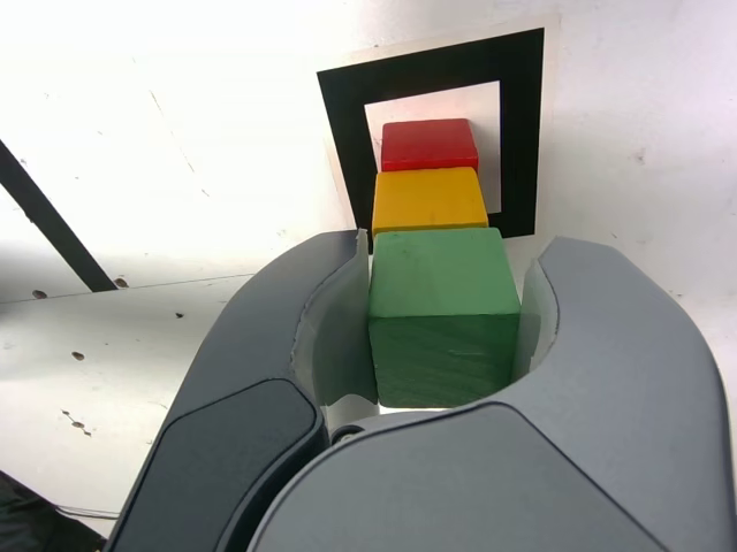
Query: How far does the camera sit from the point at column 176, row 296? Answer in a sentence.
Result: The camera sees the point at column 176, row 296 at a depth of 300 mm.
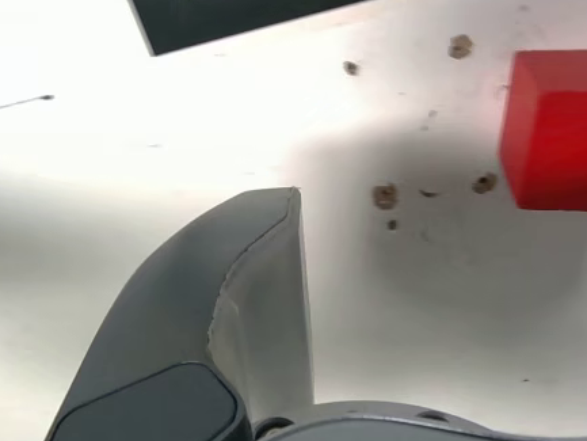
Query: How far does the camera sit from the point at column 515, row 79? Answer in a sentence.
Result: The camera sees the point at column 515, row 79 at a depth of 179 mm.
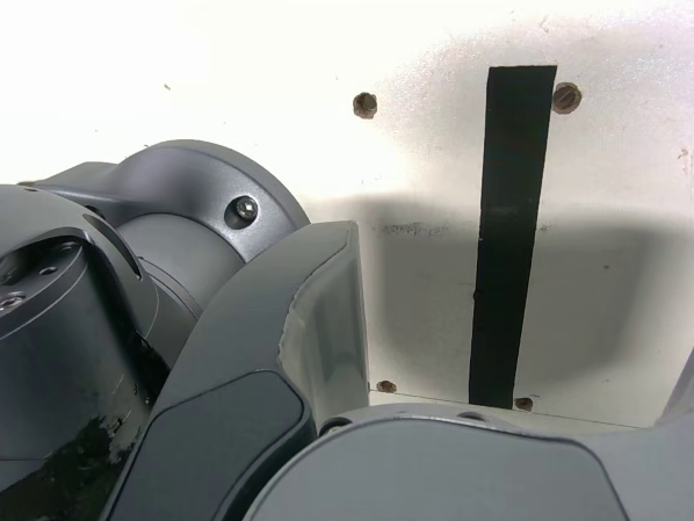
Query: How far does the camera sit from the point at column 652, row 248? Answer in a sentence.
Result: The camera sees the point at column 652, row 248 at a depth of 157 mm.
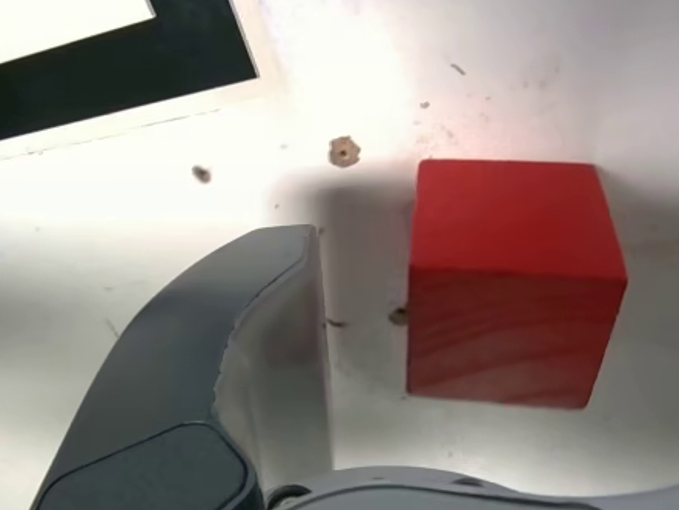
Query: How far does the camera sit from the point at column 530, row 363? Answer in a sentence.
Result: The camera sees the point at column 530, row 363 at a depth of 122 mm.
